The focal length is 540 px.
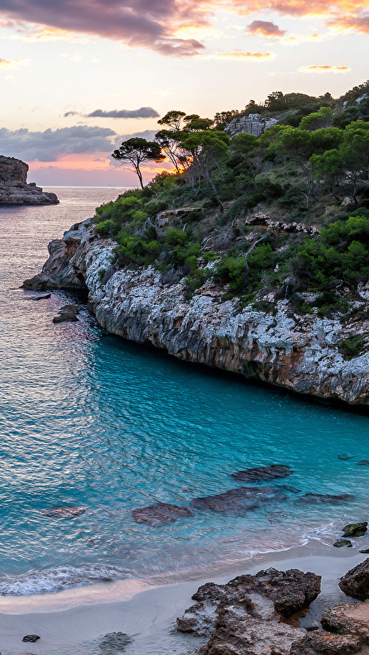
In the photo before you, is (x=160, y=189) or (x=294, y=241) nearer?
(x=294, y=241)

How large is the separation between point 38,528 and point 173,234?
98.0ft

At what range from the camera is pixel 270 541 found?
19.8m

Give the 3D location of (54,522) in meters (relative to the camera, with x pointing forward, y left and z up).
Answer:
(20.70, 4.96, -7.38)

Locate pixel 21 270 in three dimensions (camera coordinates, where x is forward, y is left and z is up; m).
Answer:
(72.13, 22.11, 7.70)

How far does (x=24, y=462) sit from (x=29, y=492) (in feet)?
8.34

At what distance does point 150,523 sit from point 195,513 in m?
1.92

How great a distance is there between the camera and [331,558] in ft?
60.5

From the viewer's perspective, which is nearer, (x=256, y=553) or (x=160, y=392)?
(x=256, y=553)

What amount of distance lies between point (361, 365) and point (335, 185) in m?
18.1

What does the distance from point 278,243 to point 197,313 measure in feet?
26.8

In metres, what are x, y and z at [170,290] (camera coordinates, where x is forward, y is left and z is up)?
(42.06, 1.14, 2.90)

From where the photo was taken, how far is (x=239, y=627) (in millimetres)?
13864

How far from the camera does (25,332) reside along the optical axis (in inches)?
1773

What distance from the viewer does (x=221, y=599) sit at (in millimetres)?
15836

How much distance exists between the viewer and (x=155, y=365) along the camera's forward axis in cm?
3913

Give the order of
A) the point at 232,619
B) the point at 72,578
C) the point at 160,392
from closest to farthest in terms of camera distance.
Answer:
the point at 232,619
the point at 72,578
the point at 160,392

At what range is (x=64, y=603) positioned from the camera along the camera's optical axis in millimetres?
16405

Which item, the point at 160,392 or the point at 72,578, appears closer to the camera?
the point at 72,578

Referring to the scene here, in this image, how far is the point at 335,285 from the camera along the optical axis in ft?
114

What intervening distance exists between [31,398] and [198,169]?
3648cm

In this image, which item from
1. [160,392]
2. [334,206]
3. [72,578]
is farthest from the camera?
[334,206]

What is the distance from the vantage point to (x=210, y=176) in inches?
2238
